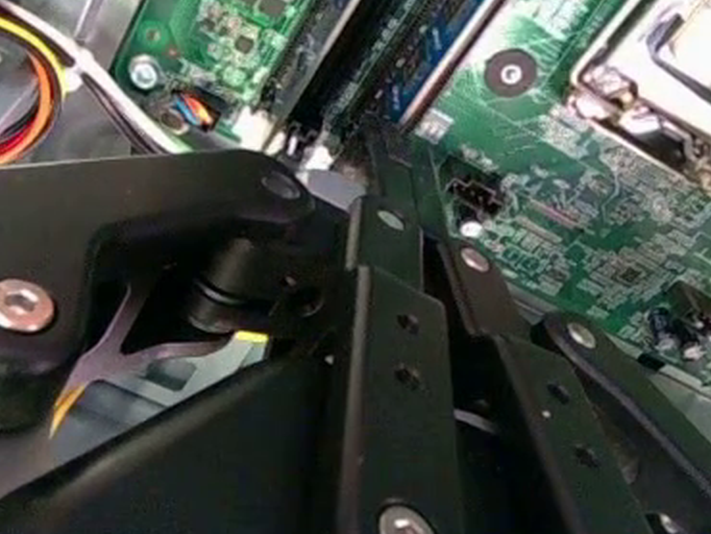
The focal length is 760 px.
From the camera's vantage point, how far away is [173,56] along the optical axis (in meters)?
0.17

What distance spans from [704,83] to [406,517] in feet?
0.47

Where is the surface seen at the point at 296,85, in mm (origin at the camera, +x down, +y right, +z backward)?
(-38, -12, -157)

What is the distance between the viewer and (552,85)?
0.18 metres

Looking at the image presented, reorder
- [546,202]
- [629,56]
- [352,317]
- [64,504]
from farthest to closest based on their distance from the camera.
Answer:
[546,202]
[629,56]
[352,317]
[64,504]

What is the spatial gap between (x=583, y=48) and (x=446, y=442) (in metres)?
0.12

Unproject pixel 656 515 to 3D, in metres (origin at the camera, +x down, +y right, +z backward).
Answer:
(0.033, 0.041, -0.106)

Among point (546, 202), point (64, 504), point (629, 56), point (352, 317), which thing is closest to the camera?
point (64, 504)

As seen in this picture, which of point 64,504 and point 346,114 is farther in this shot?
point 346,114

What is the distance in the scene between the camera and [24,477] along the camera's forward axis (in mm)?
72

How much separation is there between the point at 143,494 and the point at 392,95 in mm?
127

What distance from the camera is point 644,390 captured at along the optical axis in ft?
0.39

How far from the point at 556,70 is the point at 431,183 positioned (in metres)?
0.05

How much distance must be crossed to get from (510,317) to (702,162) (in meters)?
0.09

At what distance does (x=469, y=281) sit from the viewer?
126 mm

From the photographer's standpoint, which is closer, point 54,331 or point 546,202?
point 54,331

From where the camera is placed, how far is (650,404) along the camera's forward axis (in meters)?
0.12

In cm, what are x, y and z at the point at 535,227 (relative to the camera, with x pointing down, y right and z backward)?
(-1.1, 4.7, -20.3)

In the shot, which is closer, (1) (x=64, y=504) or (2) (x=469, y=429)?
(1) (x=64, y=504)

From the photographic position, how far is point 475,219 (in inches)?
7.55

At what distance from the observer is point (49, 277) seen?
7.8 centimetres

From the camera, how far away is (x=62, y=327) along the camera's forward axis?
7.4cm

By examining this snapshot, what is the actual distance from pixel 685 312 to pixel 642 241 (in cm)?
2.6
